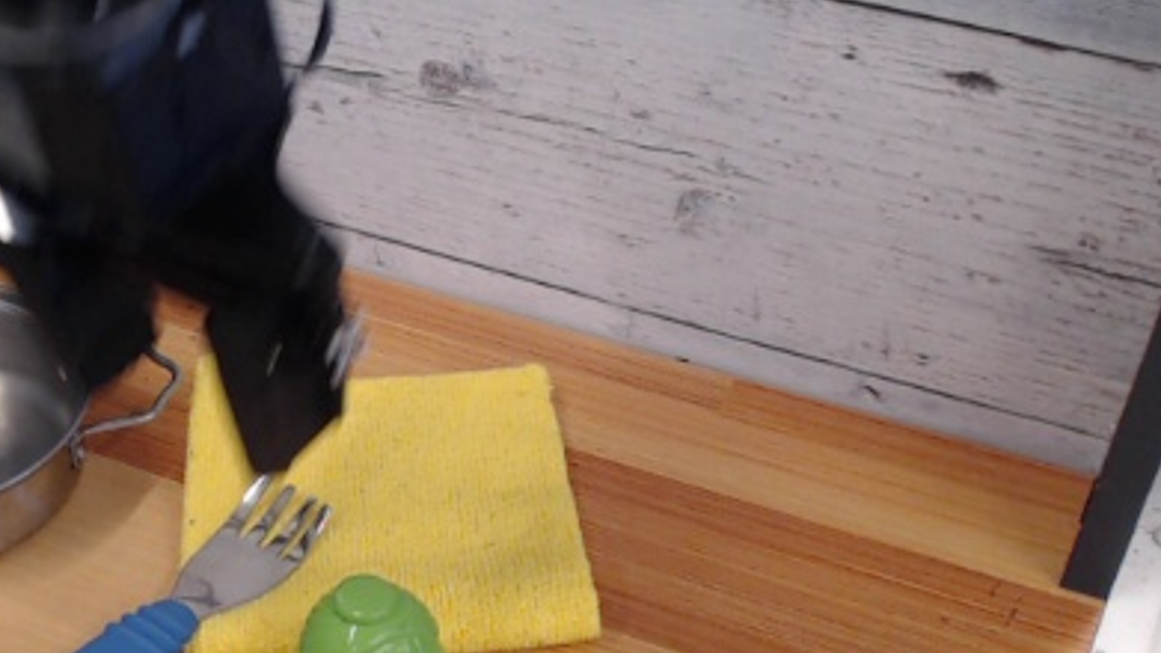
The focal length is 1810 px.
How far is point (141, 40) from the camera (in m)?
0.33
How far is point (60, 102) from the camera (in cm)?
33.7
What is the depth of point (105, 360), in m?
0.42
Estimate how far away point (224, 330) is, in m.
0.35
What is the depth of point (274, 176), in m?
0.35
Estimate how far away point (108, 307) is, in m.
0.41
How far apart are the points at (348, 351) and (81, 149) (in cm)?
6.4
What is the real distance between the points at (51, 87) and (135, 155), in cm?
1.9
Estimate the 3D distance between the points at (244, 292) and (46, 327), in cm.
6.9
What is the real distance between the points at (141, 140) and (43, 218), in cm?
5.6
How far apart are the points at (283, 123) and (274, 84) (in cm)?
0.9
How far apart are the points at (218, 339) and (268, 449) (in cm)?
3.0
